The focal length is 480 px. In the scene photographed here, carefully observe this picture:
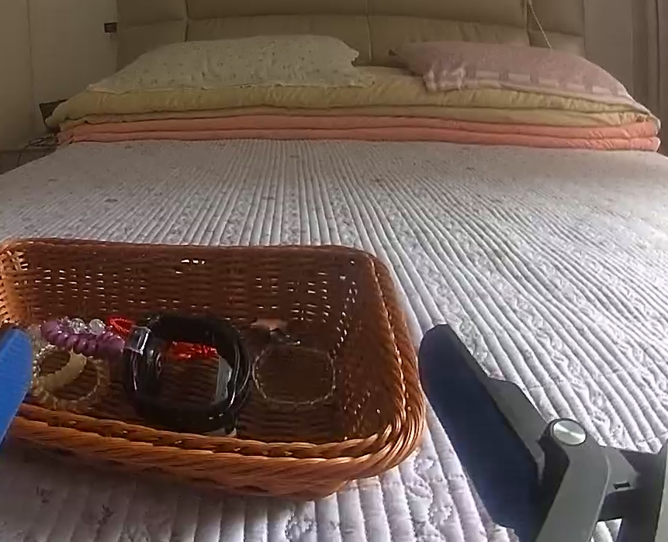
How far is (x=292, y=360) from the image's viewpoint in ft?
0.98

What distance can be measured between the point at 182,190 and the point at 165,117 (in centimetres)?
51.7

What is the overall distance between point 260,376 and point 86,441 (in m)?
0.13

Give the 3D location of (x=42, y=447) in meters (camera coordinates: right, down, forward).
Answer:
(-0.140, 0.096, 0.198)

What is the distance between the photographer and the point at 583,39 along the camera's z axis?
1.59 metres

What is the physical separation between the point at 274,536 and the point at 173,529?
0.04 m

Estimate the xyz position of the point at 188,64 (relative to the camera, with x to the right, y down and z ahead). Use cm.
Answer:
(-37.1, -54.3, 113.5)

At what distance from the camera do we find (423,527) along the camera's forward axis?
19.9 cm

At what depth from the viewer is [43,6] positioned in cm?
155.1

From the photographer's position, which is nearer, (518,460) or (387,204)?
(518,460)

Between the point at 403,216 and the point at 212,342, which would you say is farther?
the point at 403,216

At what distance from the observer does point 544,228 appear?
1.892ft

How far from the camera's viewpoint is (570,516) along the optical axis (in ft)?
0.20

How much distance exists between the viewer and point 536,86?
1.14m

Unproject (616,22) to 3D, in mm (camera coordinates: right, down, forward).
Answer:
(1368, -1026, 1696)

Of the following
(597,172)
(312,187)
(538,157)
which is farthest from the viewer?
(538,157)

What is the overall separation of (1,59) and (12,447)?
6.315 ft

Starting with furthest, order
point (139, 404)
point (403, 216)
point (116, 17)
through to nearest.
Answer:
point (116, 17), point (403, 216), point (139, 404)

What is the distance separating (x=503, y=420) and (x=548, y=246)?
49.4cm

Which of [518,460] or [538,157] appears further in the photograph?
[538,157]

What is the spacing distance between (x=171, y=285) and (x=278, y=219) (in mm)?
269

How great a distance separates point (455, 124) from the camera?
1.13 m

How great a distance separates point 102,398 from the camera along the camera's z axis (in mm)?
234
